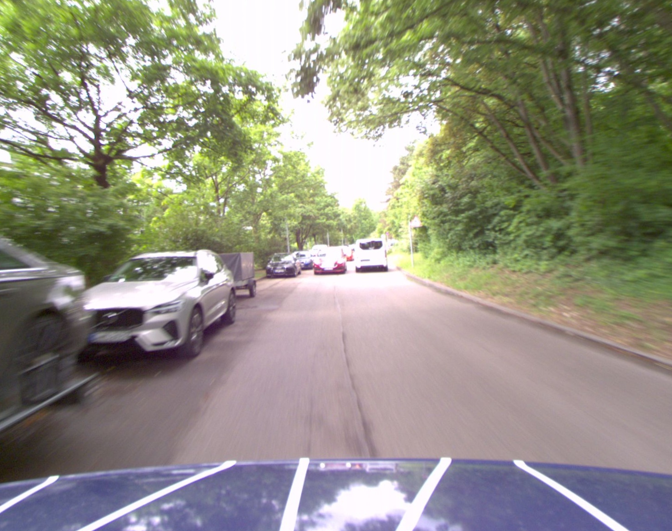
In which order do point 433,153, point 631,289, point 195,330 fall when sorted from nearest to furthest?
point 195,330
point 631,289
point 433,153

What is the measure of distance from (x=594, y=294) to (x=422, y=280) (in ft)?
32.4

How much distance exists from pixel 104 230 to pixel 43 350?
225 inches

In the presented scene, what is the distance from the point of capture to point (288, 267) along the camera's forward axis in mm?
23188

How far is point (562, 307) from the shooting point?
29.9ft

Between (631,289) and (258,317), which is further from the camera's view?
(258,317)

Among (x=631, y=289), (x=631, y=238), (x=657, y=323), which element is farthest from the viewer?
(x=631, y=238)

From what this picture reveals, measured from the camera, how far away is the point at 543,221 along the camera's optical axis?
535 inches

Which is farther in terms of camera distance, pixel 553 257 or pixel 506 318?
pixel 553 257

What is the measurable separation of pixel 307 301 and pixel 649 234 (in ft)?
29.0

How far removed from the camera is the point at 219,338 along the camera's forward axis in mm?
8151

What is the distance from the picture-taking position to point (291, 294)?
15.7m

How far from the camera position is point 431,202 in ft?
61.0

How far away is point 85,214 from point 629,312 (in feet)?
33.5

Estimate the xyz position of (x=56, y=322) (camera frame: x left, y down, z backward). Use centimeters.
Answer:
(228, 46, -326)

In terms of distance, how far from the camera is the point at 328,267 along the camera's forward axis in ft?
82.4

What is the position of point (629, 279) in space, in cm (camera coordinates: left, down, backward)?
(-564, 25, -860)

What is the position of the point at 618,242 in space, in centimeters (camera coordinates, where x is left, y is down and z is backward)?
(-611, -51, -961)

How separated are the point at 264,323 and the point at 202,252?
445 inches

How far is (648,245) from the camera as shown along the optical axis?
29.2ft

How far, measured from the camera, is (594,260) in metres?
10.4

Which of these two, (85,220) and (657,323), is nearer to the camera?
(657,323)

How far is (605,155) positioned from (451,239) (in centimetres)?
1335
